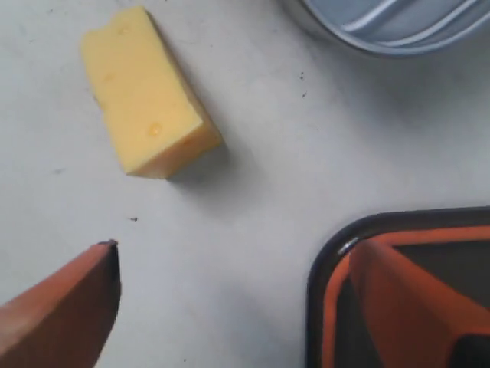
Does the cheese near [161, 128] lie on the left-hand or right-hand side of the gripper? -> Left.
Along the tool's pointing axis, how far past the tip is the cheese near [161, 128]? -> Approx. 0.027 m.
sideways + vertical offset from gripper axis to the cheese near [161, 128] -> Left 0.028 m; up 0.039 m.
